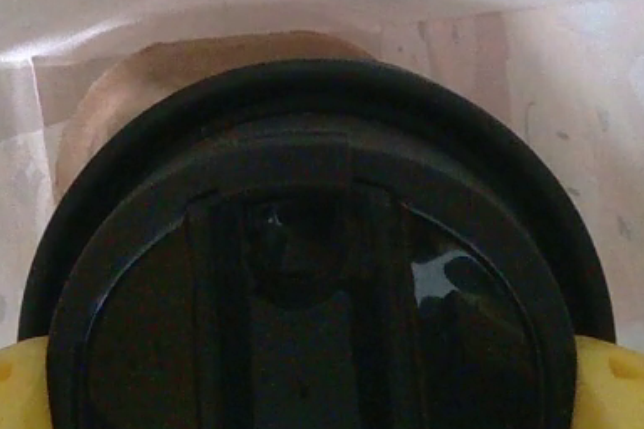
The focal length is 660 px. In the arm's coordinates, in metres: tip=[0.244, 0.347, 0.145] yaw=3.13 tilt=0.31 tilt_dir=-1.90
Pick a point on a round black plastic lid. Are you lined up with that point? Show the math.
Round black plastic lid: pixel (314, 307)
Spot straight below the gripper: (310, 378)
Gap right in the picture ≈ -0.001 m
Gap up in the picture ≈ 0.014 m
Picture right, in the arm's axes = (cos(yaw), sin(yaw)) = (cos(3.13), sin(3.13)) = (-1.000, 0.012)
Picture up, in the arm's axes = (-sin(yaw), cos(yaw)) = (-0.012, -1.000)
Move = gap right · picture right + gap up · picture up = -0.001 · (-1.000, 0.012) + 0.014 · (-0.012, -1.000) = (0.001, -0.014) m
Goal = tip + move = (0.244, 0.347) + (0.001, -0.014) = (0.245, 0.333) m
Distance to move = √(0.001² + (-0.014)²) = 0.014 m
Lined up (within 0.02 m)? 0.014 < 0.02, so yes
